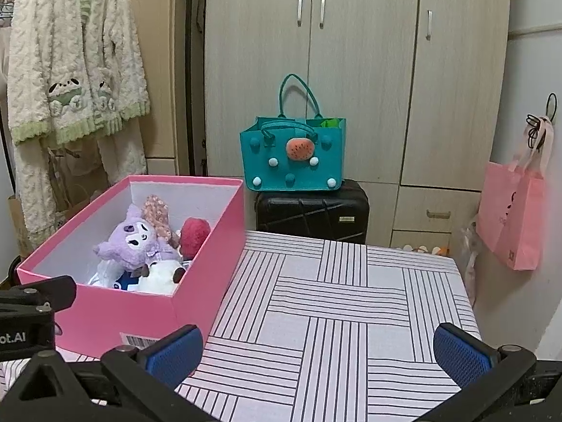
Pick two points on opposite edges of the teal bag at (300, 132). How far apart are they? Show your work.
True span ≈ 29.6 cm
Edges: (240, 132), (345, 132)
Apparent span = 345 - 240 = 105 px
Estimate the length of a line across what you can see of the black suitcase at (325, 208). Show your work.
True span ≈ 34.2 cm
Edges: (255, 200), (368, 213)
Apparent span = √((368 - 255)² + (213 - 200)²) = 114 px
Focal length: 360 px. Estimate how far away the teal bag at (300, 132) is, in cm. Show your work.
Depth = focal length × true span / apparent span = 360 × 29.6 / 105 = 101.5 cm
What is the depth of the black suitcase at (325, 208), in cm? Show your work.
Depth = focal length × true span / apparent span = 360 × 34.2 / 114 = 108.0 cm
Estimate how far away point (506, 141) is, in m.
1.10
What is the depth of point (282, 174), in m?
1.04
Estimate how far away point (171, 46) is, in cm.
108.1
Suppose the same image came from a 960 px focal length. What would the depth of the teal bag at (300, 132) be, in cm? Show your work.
Depth = focal length × true span / apparent span = 960 × 29.6 / 105 = 270.6 cm
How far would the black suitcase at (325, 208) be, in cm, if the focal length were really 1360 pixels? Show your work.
Depth = focal length × true span / apparent span = 1360 × 34.2 / 114 = 408.0 cm
